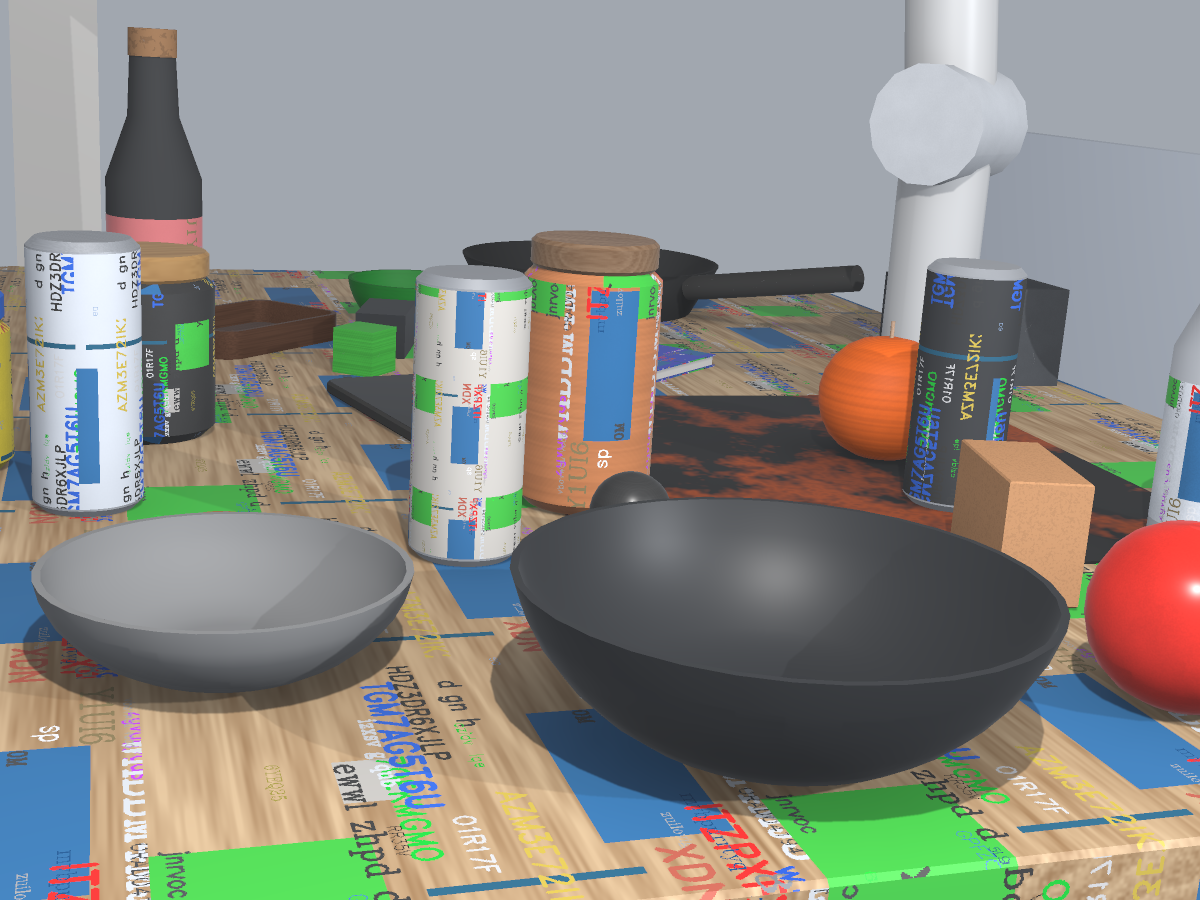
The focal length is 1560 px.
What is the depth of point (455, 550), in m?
0.718
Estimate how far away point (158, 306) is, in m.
0.875
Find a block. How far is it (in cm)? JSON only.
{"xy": [364, 349], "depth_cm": 110.5}
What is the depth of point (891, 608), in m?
0.619
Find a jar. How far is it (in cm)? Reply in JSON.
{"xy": [589, 363], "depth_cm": 78.3}
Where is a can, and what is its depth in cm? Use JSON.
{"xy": [468, 413], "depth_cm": 70.2}
